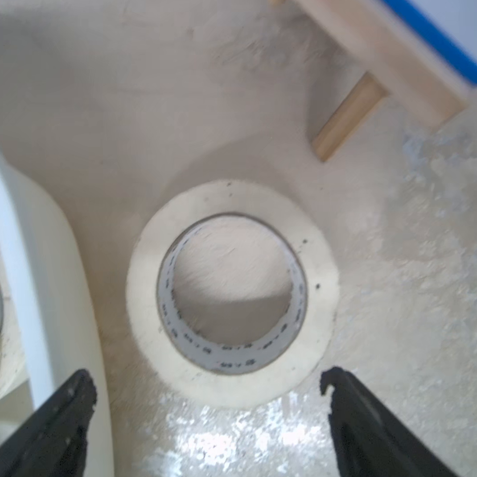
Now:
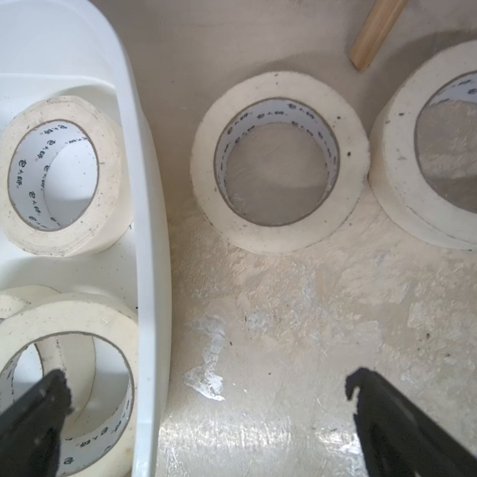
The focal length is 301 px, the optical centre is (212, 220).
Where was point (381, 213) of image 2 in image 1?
[350, 327]
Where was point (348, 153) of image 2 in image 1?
[317, 285]
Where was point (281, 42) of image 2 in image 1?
[232, 119]
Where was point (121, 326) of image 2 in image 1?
out of view
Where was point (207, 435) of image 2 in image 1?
out of view
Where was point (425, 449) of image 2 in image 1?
on the gripper
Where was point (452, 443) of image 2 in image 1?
on the gripper
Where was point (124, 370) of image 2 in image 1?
out of view
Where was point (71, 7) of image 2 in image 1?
out of view
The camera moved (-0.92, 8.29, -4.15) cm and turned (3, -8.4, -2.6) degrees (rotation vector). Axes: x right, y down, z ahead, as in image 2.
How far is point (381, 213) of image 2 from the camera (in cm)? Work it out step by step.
In image 1: (350, 327)
Lens distortion: small, but non-square pixels can throw off triangulation
Estimated depth ≈ 21.6 cm
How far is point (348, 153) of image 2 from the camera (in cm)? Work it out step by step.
In image 1: (317, 285)
Lens distortion: small, but non-square pixels can throw off triangulation
Estimated depth ≈ 18.9 cm
